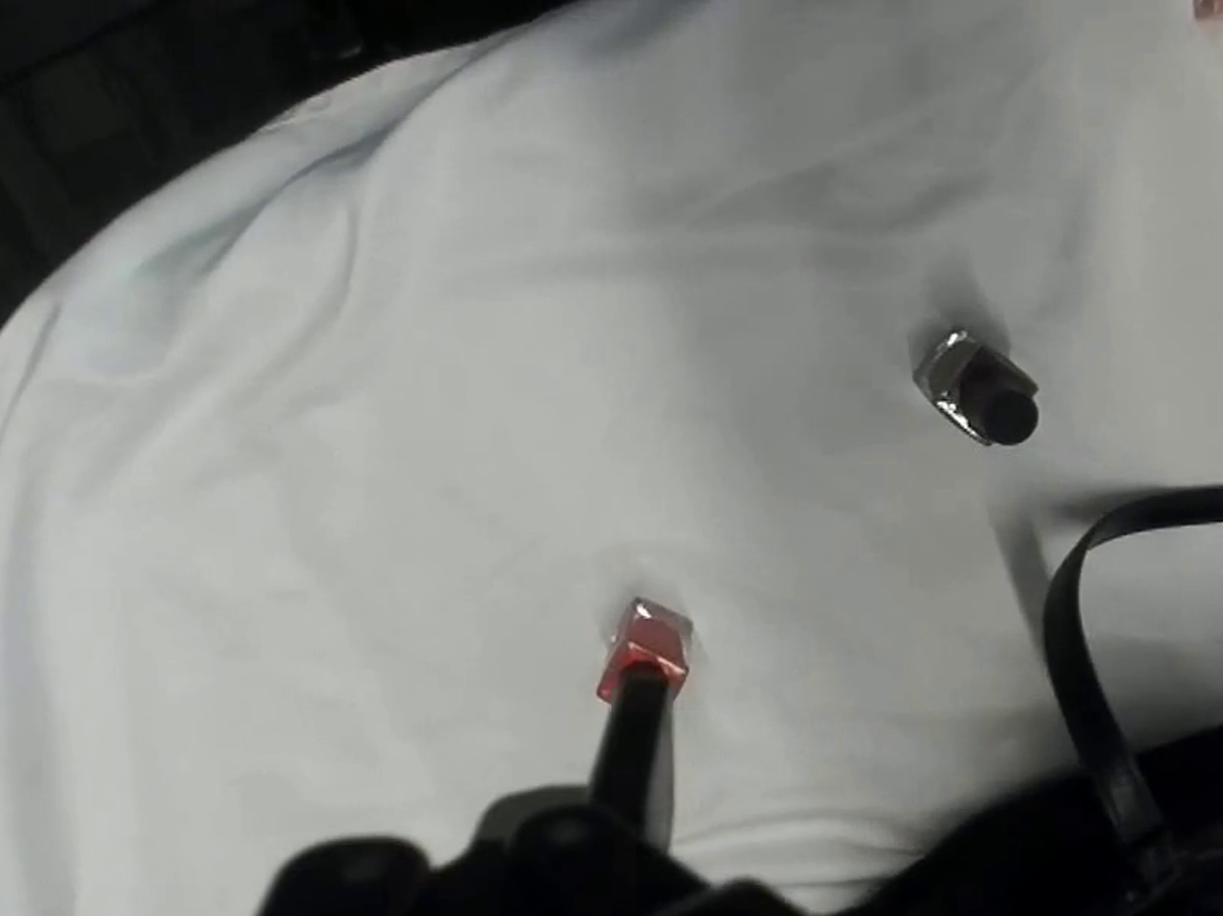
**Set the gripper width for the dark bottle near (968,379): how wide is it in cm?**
approximately 2.9 centimeters

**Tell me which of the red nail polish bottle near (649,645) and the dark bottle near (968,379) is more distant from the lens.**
the red nail polish bottle

